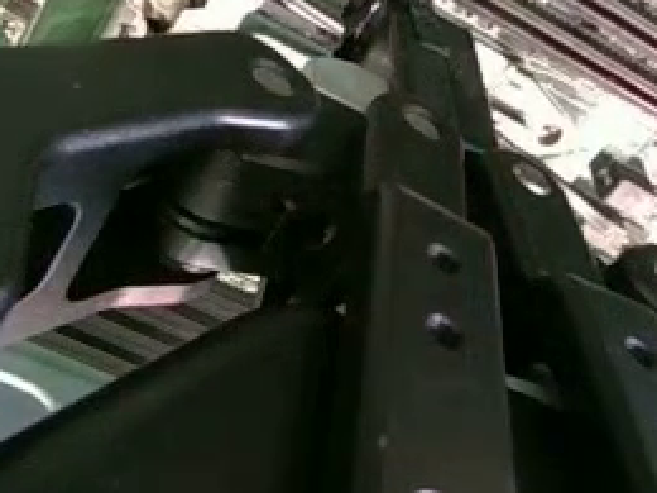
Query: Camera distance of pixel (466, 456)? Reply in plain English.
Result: The range from the camera to pixel (466, 456) is 7.5 cm.
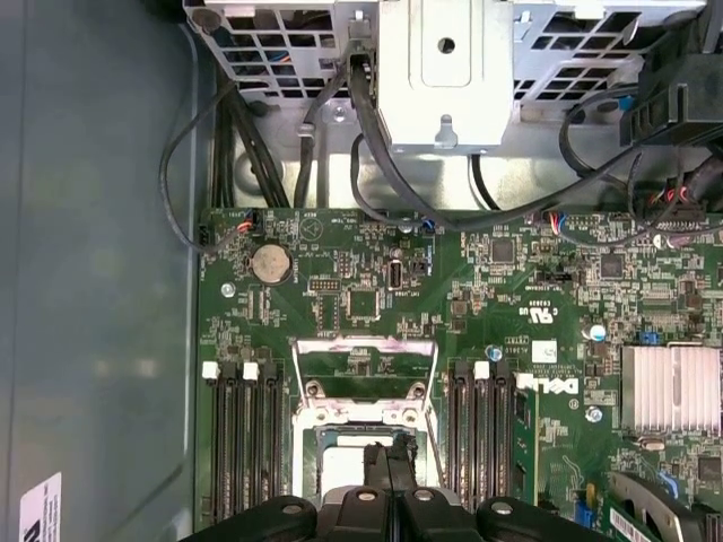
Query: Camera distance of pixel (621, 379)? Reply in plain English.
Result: The range from the camera to pixel (621, 379) is 23.7 cm.
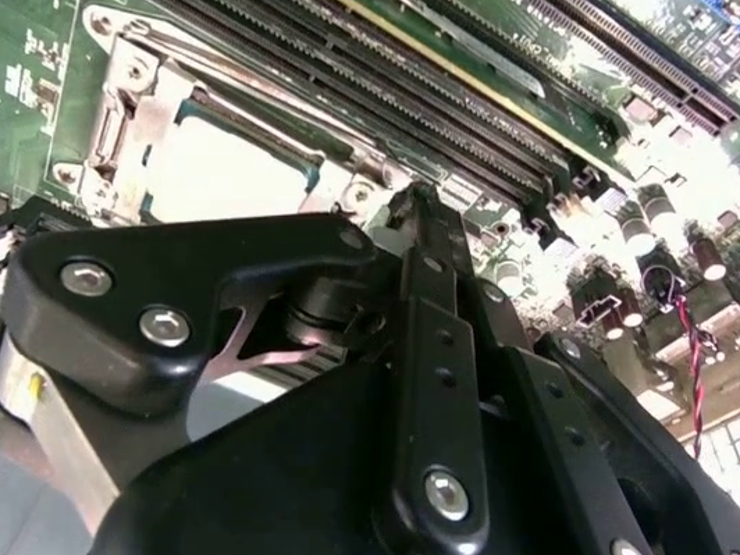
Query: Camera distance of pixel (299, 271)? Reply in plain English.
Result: The range from the camera to pixel (299, 271) is 10.3 cm.
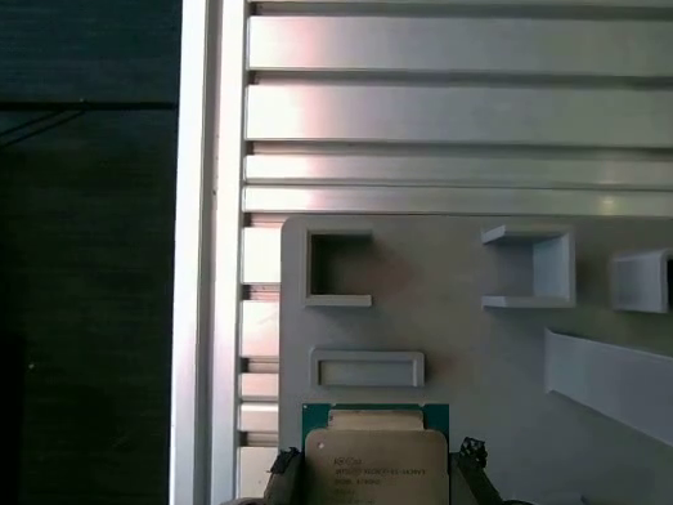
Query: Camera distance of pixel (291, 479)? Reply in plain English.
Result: The range from the camera to pixel (291, 479) is 13.5 cm.
